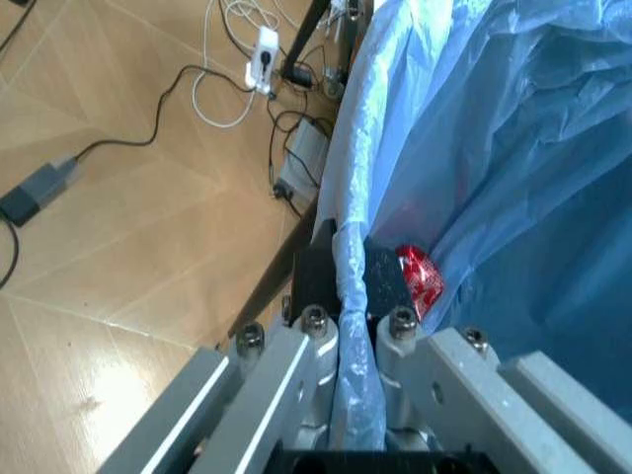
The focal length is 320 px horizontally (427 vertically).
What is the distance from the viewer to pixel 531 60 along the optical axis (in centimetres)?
17.6

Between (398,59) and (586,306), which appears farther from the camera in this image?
(586,306)

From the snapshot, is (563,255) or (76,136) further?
(76,136)

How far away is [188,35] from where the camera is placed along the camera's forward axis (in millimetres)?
1154

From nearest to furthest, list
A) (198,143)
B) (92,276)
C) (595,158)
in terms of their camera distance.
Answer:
(595,158), (92,276), (198,143)

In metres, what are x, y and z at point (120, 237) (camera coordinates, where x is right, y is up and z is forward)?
(-0.505, 0.007, 0.831)

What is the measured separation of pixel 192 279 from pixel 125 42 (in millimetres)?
645

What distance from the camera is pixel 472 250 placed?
250mm

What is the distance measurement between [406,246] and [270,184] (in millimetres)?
871

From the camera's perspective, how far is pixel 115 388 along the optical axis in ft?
2.353

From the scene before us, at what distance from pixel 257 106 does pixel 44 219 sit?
0.697 m

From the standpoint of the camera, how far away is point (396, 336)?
90 mm

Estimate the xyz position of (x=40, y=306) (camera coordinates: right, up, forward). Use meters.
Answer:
(-0.609, -0.109, 0.708)

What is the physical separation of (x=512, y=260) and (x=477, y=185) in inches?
2.16

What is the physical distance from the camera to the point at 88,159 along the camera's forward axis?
2.819 ft

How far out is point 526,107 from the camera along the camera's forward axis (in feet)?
0.623

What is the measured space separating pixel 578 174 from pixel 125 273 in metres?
0.889

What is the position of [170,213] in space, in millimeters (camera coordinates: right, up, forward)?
(-410, 58, 910)

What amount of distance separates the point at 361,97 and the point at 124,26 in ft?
4.038

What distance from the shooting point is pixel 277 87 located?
4.080ft

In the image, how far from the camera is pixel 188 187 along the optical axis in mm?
963

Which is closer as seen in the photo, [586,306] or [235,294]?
[586,306]

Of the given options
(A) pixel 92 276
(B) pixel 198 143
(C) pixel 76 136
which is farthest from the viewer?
(B) pixel 198 143
